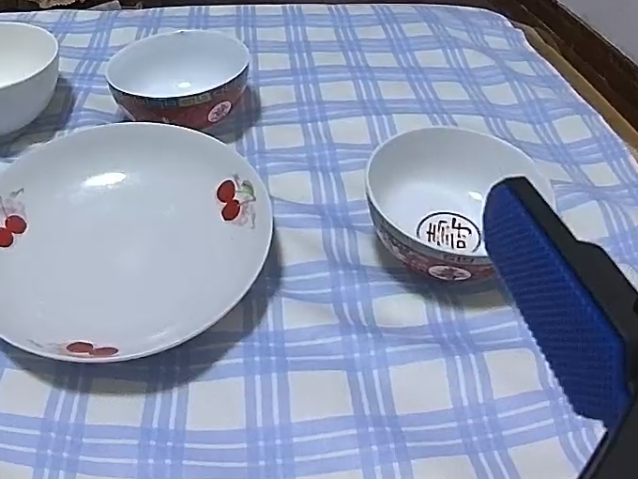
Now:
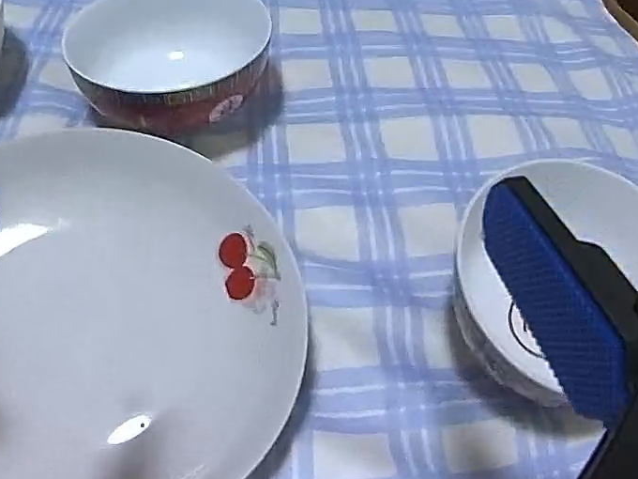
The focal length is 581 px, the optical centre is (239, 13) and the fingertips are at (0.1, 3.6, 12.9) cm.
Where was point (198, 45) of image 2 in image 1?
[199, 69]
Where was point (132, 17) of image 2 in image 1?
[152, 55]
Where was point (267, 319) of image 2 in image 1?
[248, 226]
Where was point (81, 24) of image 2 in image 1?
[116, 62]
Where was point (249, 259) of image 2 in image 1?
[236, 194]
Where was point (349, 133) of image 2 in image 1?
[307, 129]
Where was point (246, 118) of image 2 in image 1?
[234, 124]
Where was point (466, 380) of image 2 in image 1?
[388, 272]
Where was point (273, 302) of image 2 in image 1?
[252, 216]
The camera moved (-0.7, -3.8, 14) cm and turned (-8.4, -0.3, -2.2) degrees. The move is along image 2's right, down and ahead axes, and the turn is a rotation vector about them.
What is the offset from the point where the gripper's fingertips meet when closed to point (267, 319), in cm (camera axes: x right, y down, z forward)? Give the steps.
Same point in image 1: (248, 226)
Lens distortion: too large to triangulate
Depth ≈ 19.5 cm
Right of the camera ≈ 1.0 cm
Down from the camera ≈ 11.4 cm
Offset = (right, down, depth) - fingertips = (1.0, 11.4, 19.5) - (0.1, 3.6, 12.9) = (0.9, 7.8, 6.6) cm
Between the fingers? no
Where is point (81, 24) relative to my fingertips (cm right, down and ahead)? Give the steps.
Same point in image 1: (116, 62)
Lens distortion: small
Without the rotation = (116, 62) rotated by (8.4, 0.3, 2.2) degrees = (119, -28)
Disparity in y = -28 - 24 = -52 px
Pixels from centre = -28 - 13 = -41 px
Depth = (focal length * move down - pixels from centre * move ahead) / disparity = (581 * (-3.8) - (-41) * 14) / (-52) = (-2207.8 - (-574)) / (-52) = -1633.8 / (-52) = 31.4 cm
Right of the camera ≈ -8.8 cm
Down from the camera ≈ 0.6 cm
Offset = (right, down, depth) - fingertips = (-8.8, 0.6, 31.4) - (0.1, 3.6, 12.9) = (-8.9, -3.0, 18.5) cm
Between the fingers? no
